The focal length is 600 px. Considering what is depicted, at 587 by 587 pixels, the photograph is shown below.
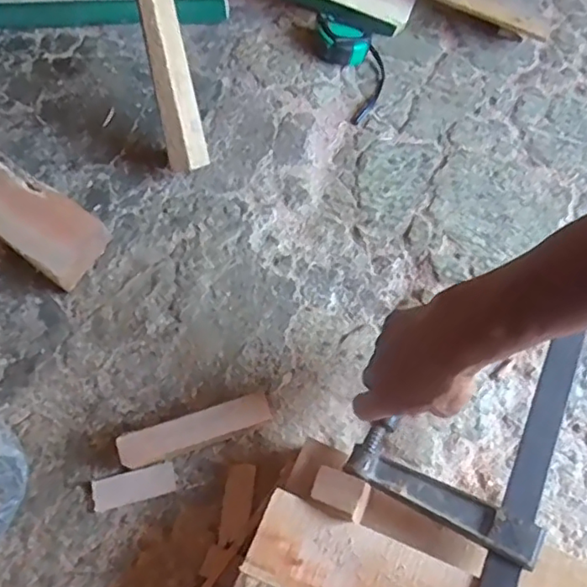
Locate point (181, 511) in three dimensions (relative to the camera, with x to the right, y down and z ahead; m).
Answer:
(-0.107, 0.208, 0.571)

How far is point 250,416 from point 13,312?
11.56 inches

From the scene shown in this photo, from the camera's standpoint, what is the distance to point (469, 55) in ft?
2.644

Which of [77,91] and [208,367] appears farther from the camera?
[77,91]

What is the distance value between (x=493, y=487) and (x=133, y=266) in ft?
1.469

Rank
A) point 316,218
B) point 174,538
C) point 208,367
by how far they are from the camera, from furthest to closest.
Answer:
1. point 316,218
2. point 208,367
3. point 174,538

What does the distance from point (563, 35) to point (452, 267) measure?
1.312 ft

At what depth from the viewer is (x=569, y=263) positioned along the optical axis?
385mm

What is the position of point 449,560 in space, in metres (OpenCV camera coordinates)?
(0.130, 0.223, 0.496)

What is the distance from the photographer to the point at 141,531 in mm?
563

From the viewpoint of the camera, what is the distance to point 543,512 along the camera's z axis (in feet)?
1.912

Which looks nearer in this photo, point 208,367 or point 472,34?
point 208,367

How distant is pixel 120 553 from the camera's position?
1.822 ft

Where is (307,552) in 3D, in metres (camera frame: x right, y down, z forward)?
(0.011, 0.208, 0.476)

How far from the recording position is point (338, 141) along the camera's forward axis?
76.3 centimetres

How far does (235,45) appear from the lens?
811mm

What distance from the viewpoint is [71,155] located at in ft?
2.457

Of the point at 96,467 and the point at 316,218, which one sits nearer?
the point at 96,467

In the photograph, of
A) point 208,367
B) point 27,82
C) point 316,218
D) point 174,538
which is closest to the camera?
point 174,538

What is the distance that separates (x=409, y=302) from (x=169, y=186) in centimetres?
31.6

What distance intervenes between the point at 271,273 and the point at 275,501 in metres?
0.269

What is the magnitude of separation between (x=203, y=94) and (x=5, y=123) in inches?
9.98

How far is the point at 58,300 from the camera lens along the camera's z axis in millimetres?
669
